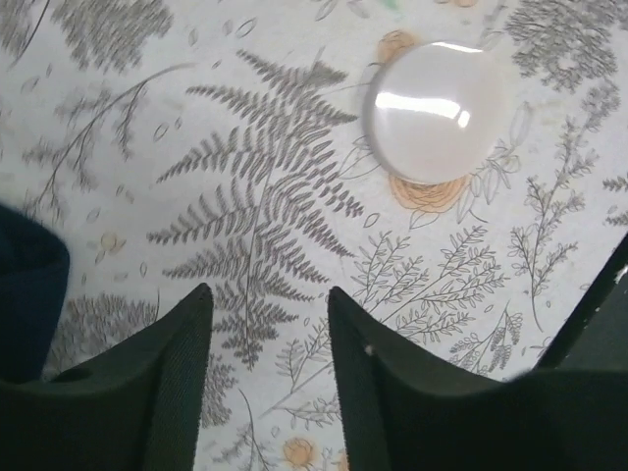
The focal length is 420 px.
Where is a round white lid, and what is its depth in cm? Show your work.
Position in the image: (436, 103)
Edges: (366, 130), (506, 95)
Apparent size = √((506 - 366)² + (130 - 95)²) = 144 px
Real size ≈ 6.8 cm
Depth = focal length · real size / apparent size = 420 · 6.8 / 144 = 19.8 cm
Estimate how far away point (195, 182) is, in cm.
20.0
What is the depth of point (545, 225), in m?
0.216
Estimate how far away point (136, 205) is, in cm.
20.2
